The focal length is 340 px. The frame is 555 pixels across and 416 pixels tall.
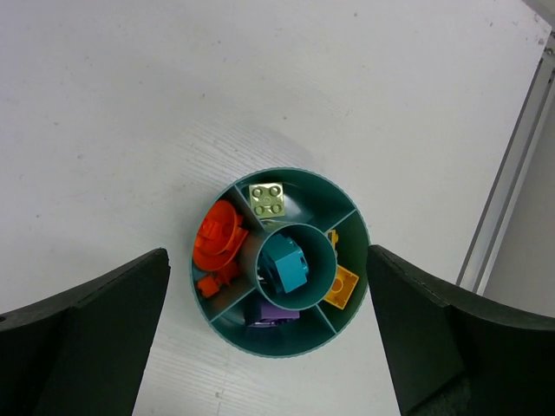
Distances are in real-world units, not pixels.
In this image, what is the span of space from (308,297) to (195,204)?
0.501 ft

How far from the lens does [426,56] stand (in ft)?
1.378

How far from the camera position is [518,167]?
0.477m

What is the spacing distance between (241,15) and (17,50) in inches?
8.27

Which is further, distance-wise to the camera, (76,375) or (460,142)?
(460,142)

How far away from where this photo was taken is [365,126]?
395 millimetres

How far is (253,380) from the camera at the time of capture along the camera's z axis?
35.4 centimetres

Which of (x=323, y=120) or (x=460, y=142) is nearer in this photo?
(x=323, y=120)

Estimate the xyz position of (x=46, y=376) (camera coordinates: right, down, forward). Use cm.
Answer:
(-4.9, 3.5, 7.1)

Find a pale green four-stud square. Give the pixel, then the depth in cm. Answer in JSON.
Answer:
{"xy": [267, 199], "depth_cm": 31.3}

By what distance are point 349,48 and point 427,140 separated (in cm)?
14.5

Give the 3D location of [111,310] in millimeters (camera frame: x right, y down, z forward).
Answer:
(-48, 29, 98)

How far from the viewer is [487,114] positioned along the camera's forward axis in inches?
17.55

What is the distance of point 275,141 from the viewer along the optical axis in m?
0.365

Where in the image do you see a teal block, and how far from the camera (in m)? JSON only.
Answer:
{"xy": [285, 263], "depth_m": 0.249}

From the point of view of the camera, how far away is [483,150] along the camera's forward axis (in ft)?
1.452

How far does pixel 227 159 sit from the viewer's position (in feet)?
1.150

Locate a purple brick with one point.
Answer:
(273,310)

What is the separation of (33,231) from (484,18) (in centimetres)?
57.8

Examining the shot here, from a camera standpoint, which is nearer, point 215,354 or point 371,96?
point 215,354
